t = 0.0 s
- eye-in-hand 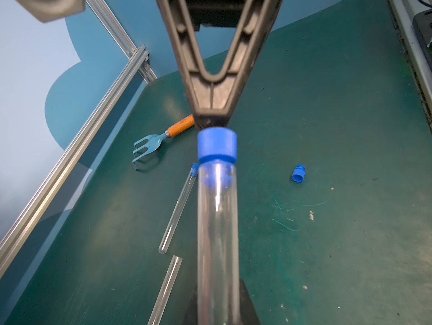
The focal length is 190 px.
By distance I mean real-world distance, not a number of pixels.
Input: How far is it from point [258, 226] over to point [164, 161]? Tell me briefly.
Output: 252 mm or so.
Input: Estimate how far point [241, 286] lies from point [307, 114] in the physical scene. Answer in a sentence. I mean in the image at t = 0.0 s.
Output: The distance is about 309 mm.
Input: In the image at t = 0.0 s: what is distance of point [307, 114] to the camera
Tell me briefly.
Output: Close to 319 mm.
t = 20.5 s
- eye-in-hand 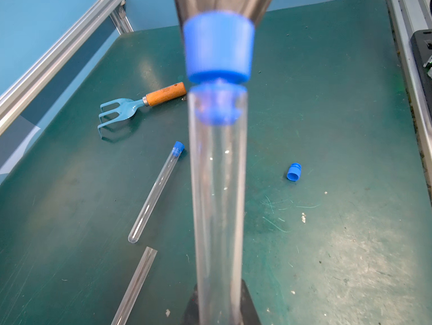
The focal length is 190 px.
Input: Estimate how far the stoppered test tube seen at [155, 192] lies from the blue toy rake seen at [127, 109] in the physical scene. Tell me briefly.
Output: roughly 187 mm
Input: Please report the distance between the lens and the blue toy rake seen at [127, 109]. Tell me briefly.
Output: Maybe 375 mm.
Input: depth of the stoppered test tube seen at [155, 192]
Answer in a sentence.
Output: It's roughly 279 mm from the lens.
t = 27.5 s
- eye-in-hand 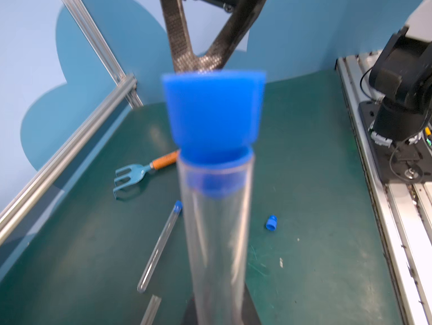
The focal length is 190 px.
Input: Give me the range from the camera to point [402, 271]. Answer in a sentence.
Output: I'd estimate 220 mm.
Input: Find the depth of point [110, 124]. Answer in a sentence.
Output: It's roughly 630 mm from the lens.
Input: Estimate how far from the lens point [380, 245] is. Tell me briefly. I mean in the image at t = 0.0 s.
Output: Around 185 mm.
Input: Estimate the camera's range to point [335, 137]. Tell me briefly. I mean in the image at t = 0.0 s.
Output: Roughly 275 mm from the viewpoint.
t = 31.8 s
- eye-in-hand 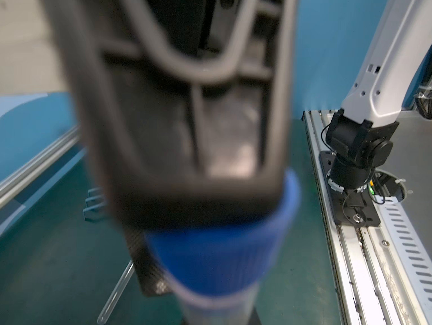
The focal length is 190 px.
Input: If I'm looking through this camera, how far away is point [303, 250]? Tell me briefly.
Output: 310 mm, roughly.
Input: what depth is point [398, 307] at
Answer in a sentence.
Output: I'd estimate 241 mm.
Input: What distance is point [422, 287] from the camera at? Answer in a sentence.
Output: I'd estimate 253 mm.
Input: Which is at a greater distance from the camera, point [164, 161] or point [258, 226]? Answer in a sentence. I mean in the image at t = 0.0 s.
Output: It would be point [164, 161].
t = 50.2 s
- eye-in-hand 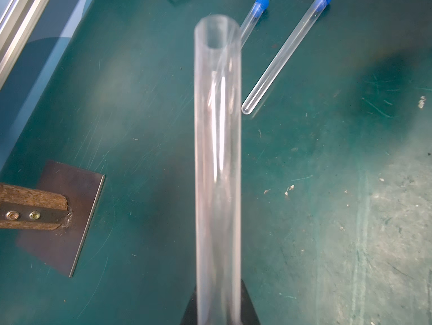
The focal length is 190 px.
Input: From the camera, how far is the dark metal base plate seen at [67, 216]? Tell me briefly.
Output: 270 mm or so.
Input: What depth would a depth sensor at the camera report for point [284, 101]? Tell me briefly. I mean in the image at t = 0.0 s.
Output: Roughly 361 mm from the viewpoint.
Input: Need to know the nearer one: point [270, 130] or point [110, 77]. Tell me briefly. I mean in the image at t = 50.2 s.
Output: point [270, 130]
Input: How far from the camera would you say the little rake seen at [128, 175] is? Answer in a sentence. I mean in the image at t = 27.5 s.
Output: It's about 449 mm away.
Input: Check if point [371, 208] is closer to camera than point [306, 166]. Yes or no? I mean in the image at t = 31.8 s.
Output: yes
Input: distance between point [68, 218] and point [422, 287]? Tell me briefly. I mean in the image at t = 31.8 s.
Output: Roughly 664 mm in a straight line.
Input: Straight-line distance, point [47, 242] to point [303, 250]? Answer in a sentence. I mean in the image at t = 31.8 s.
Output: It comes to 511 mm.
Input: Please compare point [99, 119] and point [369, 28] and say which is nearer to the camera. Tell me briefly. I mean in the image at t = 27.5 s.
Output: Looks like point [369, 28].
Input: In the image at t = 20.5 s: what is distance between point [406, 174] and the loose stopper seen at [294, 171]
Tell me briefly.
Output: Just about 128 mm.
